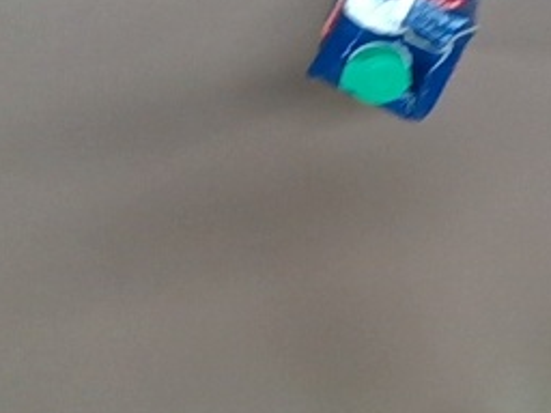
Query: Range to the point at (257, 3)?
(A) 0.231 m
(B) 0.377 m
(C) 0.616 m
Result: (C)
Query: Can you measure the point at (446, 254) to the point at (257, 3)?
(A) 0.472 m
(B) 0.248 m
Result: (B)
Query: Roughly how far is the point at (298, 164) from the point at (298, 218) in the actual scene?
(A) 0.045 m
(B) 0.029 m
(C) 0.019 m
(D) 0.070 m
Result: (A)
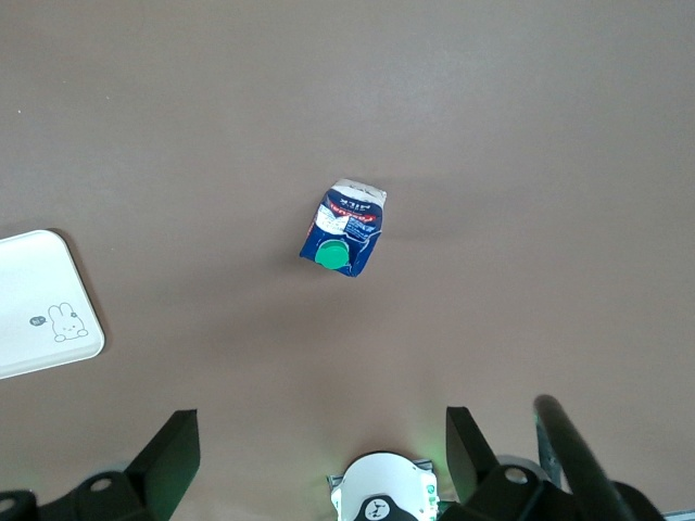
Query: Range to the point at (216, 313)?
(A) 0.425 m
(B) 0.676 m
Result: (B)
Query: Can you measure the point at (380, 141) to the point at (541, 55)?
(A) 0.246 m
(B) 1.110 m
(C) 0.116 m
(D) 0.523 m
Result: (A)
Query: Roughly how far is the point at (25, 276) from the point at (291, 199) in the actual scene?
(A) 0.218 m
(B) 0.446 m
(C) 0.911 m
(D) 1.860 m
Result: (B)
